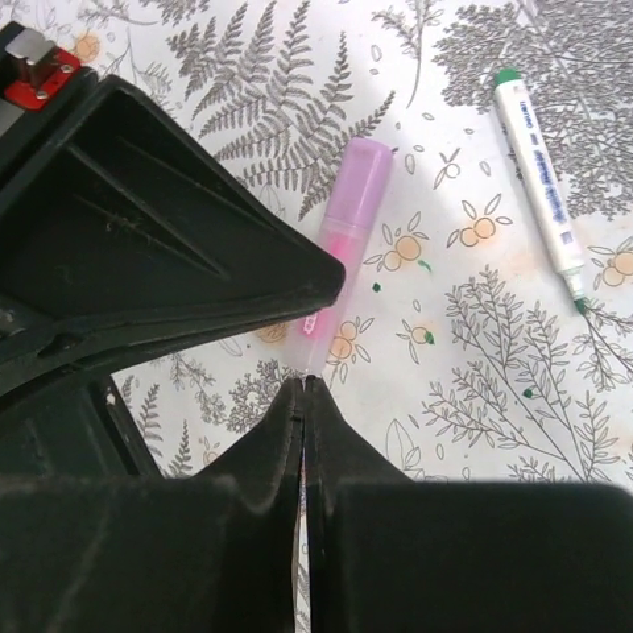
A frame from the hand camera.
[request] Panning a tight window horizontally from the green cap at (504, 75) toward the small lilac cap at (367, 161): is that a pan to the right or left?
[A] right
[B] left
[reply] [B] left
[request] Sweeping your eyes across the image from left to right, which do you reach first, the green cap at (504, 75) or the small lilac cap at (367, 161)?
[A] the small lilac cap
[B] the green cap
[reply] [A] the small lilac cap
